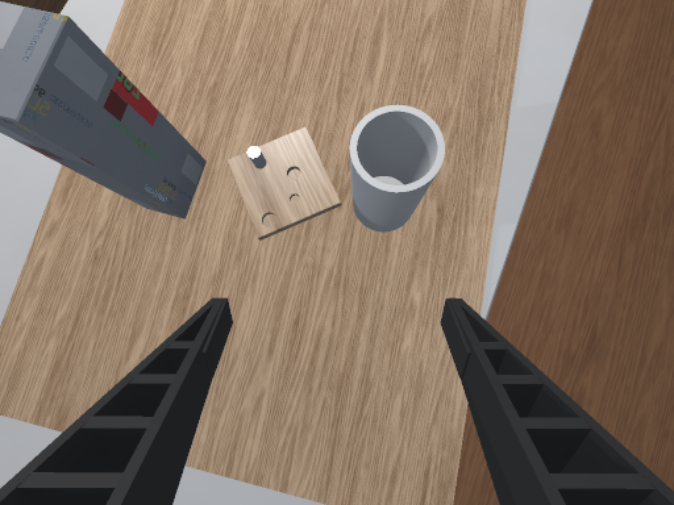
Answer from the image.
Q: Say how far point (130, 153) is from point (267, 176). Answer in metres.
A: 0.11 m.
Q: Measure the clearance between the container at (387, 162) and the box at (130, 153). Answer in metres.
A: 0.14 m.
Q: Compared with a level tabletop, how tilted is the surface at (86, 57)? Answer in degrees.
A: 90°.
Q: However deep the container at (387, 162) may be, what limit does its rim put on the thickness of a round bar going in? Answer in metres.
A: 0.05 m.
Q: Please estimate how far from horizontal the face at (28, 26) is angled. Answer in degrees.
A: 0°.
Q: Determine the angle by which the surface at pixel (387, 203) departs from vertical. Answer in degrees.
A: 1°.
